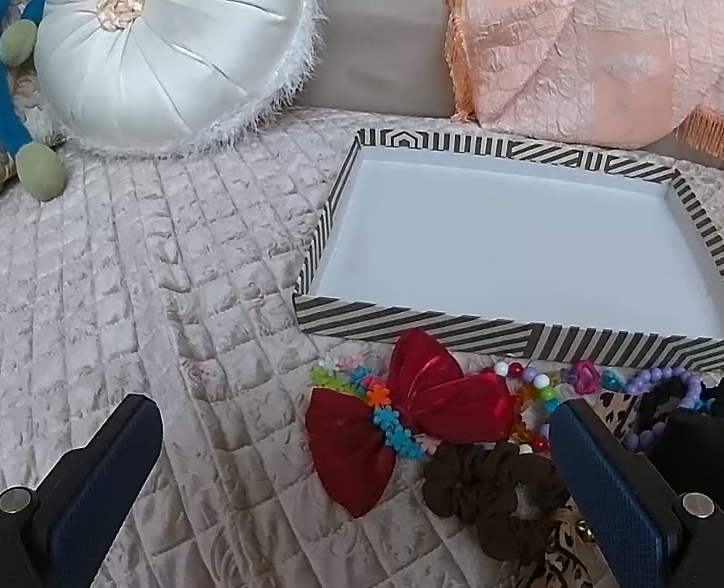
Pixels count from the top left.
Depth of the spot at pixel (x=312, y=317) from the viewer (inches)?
11.8in.

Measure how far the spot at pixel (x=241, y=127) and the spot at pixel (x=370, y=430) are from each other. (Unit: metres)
0.374m.

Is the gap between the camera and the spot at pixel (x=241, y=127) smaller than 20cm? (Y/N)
N.

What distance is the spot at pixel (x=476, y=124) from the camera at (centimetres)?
54.7cm.

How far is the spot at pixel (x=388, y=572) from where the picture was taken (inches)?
8.0in.

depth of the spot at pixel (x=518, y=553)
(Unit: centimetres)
19.4cm.

